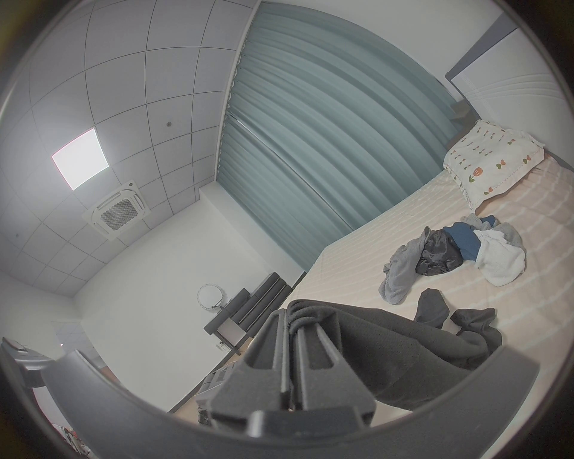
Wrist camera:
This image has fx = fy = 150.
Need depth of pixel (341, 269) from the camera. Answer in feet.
3.5 feet.

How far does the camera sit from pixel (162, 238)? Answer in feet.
8.8 feet.

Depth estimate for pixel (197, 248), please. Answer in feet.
9.5 feet.

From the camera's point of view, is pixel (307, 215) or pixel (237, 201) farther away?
Pixel (237, 201).

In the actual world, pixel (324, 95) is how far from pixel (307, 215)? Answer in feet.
5.1 feet.

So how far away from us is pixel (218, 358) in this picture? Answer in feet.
7.2 feet.

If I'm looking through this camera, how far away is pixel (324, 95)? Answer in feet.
3.9 feet.

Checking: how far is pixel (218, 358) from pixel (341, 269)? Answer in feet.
9.4 feet.

